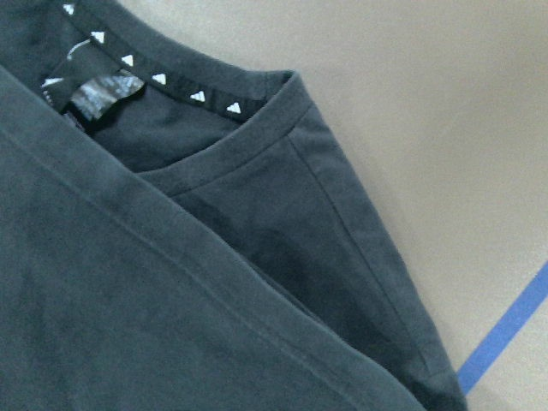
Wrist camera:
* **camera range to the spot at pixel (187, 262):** 17.9 centimetres
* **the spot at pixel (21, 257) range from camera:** 18.1 centimetres
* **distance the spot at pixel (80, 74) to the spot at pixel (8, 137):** 4.4 centimetres
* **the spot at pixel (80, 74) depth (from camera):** 18.6 centimetres
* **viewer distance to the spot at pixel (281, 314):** 17.3 centimetres
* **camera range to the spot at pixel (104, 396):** 17.9 centimetres
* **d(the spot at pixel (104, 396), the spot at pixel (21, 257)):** 7.4 centimetres
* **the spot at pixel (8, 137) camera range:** 18.0 centimetres
